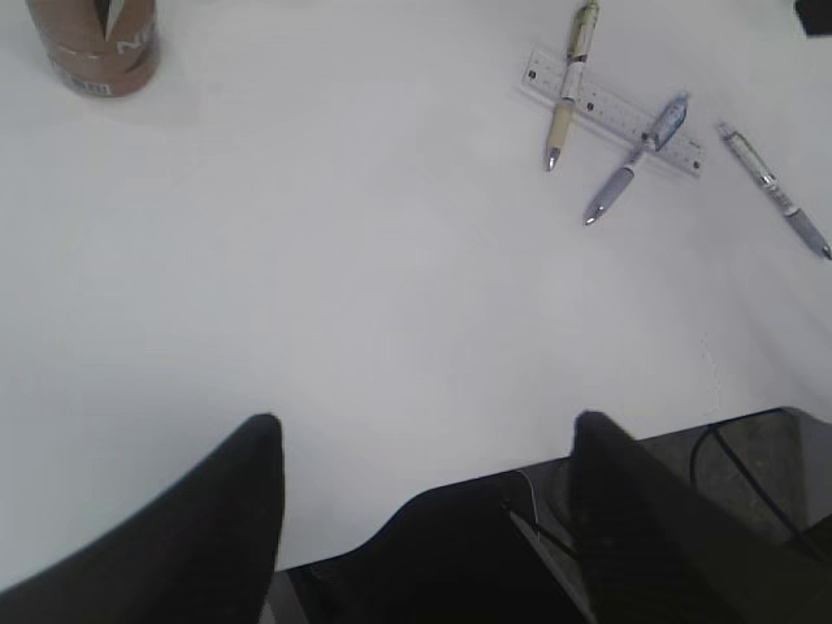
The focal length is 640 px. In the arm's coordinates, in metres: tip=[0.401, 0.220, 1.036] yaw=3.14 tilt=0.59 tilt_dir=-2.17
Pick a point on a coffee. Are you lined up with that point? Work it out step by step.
Coffee: pixel (102, 44)
Spot straight below the gripper: (259, 391)
Gap right in the picture ≈ -0.084 m
Gap up in the picture ≈ 0.166 m
Picture right, in the arm's axes = (cos(yaw), sin(yaw)) = (cos(3.14), sin(3.14)) = (-1.000, 0.002)
Picture up, in the arm's axes = (-sin(yaw), cos(yaw)) = (-0.002, -1.000)
Move = gap right · picture right + gap up · picture up = -0.084 · (-1.000, 0.002) + 0.166 · (-0.002, -1.000) = (0.084, -0.166) m
Goal = tip + move = (0.401, 0.220) + (0.084, -0.166) = (0.485, 0.054) m
Length of the move = √(0.084² + (-0.166)²) = 0.186 m
Lined up (within 0.02 m)? 0.186 ≥ 0.02, so no
